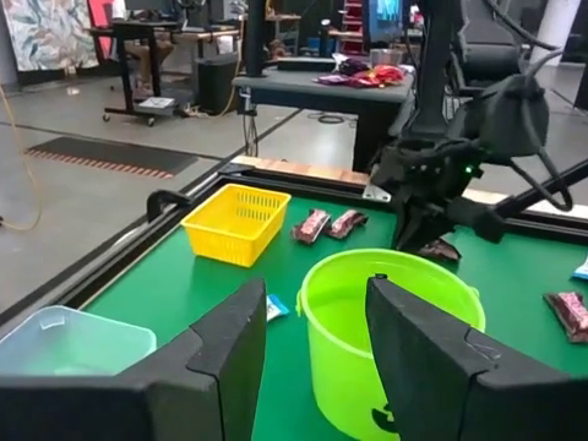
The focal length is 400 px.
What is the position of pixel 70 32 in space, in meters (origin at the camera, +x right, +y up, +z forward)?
(-3.105, 2.609, 5.377)

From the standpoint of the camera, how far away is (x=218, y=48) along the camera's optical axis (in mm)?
4996

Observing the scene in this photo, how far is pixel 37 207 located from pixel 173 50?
3.322 m

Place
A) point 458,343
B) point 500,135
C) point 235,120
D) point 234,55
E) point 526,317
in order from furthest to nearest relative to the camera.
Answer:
point 234,55, point 235,120, point 526,317, point 500,135, point 458,343

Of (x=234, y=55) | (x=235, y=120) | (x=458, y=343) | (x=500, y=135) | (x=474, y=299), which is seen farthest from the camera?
(x=234, y=55)

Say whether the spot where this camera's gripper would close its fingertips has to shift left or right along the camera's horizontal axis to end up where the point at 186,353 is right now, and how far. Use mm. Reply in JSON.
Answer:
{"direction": "left", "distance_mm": 24}

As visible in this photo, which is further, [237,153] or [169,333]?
[237,153]

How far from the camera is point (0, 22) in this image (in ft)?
15.957

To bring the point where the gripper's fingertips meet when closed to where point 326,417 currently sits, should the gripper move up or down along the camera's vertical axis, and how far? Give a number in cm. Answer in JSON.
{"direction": "down", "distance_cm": 15.6}

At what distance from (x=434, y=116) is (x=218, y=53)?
4.940 metres

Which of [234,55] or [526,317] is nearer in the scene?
[526,317]

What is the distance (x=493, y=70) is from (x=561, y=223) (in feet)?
1.235

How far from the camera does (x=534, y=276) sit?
0.569 m

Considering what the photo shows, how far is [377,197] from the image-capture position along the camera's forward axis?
0.734 metres

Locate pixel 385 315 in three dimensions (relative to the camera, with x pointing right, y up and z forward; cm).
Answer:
(2.1, -2.2, 9.1)

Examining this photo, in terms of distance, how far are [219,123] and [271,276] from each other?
13.289ft

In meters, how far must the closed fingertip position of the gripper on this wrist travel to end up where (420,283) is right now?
0.301

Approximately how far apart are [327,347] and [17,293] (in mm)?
1963

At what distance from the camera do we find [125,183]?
9.372ft

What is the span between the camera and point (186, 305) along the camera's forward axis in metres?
0.475

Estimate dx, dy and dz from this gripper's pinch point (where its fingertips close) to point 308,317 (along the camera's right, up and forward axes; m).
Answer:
(0.004, -0.054, 0.194)

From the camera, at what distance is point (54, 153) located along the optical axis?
3.308m

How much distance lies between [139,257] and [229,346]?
534mm

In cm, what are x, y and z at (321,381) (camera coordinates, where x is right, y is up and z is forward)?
(2.3, -13.4, 33.0)

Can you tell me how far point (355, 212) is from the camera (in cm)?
65.7

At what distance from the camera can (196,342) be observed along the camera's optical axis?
6.8 centimetres
